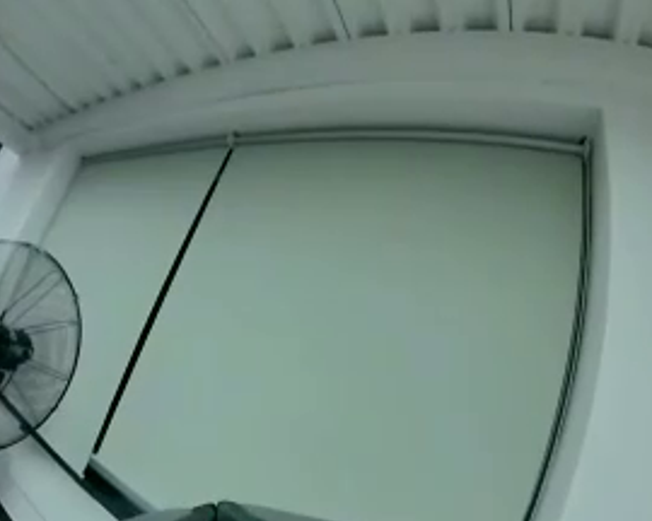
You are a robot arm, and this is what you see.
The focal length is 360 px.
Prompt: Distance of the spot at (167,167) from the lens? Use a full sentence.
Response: Measured from the camera, the spot at (167,167) is 7.3 ft away.

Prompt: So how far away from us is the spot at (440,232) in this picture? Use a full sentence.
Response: From the viewpoint of this photo, the spot at (440,232) is 4.8 ft away.

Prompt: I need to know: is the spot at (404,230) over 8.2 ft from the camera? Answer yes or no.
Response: No.

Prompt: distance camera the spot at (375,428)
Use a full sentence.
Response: By my estimate, the spot at (375,428) is 3.8 ft from the camera.

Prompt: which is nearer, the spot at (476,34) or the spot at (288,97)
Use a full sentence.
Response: Depth-wise, of the spot at (476,34) and the spot at (288,97), the nearer is the spot at (476,34).

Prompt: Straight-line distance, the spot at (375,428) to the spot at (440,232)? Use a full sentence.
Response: The distance of the spot at (375,428) from the spot at (440,232) is about 2.5 ft.

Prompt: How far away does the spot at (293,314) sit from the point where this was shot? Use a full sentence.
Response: In camera coordinates, the spot at (293,314) has a depth of 4.8 ft.

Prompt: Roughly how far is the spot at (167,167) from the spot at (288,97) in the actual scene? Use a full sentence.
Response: distance from the spot at (167,167) to the spot at (288,97) is roughly 3.2 ft

